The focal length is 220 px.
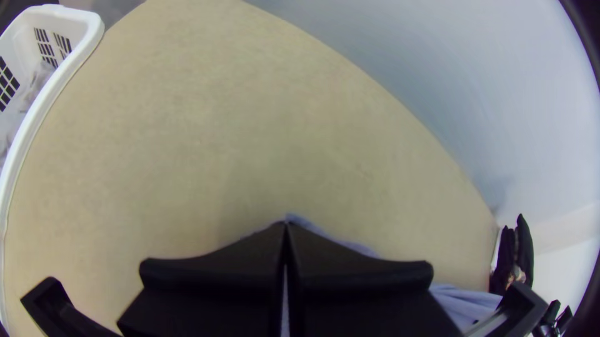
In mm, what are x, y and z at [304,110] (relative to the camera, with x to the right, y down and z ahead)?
(18, -59, 197)

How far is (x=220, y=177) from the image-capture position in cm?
15.2

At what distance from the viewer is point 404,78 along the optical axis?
0.35 metres

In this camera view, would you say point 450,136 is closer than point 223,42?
No

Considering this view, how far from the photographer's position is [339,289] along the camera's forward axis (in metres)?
0.04

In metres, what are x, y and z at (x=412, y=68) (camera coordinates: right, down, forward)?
(0.244, -0.200, 0.324)

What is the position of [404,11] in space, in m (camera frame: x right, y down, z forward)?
(0.194, -0.263, 0.236)

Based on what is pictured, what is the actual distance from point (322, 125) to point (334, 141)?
0.02 meters

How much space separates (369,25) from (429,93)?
7.41 inches

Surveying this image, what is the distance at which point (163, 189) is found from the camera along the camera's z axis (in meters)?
0.13

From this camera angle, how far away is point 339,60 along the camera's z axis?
0.793 feet

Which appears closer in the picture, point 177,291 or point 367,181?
point 177,291

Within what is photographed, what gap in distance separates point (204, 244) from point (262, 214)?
1.88 inches

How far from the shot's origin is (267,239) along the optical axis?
0.251ft

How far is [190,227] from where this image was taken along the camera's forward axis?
0.14 m

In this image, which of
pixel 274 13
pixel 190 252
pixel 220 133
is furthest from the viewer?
pixel 274 13

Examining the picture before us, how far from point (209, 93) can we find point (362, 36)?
30.9 centimetres

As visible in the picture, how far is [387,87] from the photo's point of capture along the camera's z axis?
38.8 centimetres

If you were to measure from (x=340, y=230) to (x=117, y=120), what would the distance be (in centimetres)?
21.0

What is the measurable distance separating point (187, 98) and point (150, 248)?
0.12 m

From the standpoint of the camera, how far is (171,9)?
0.552ft

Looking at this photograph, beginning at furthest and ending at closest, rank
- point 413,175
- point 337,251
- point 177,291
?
point 413,175
point 337,251
point 177,291

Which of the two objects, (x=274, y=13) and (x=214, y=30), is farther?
(x=274, y=13)
